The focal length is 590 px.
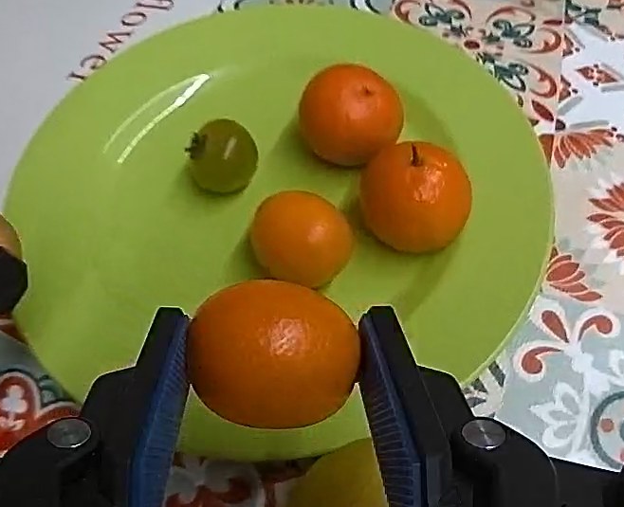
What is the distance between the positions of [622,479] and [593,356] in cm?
13.1

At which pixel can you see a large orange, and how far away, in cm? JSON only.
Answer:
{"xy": [273, 353], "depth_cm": 11.2}

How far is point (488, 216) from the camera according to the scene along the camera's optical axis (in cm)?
21.0

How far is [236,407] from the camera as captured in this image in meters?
0.12

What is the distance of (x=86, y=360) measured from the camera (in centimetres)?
18.6

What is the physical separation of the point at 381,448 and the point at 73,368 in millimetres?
123

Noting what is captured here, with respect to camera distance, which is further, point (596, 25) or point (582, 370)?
point (596, 25)

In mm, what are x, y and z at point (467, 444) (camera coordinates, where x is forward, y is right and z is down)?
(82, 23, 29)

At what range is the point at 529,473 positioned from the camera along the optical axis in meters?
0.07

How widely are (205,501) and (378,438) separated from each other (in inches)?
3.86

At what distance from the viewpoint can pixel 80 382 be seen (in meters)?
0.18

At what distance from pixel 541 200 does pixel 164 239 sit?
0.15 meters

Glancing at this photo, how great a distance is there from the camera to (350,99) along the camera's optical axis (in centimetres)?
21.7

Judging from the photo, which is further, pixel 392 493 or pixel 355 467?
pixel 355 467

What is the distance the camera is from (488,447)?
0.265 feet

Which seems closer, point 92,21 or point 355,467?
point 355,467

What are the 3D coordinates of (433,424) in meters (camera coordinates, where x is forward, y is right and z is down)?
(0.088, 0.019, 0.027)

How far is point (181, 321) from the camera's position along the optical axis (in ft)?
0.38
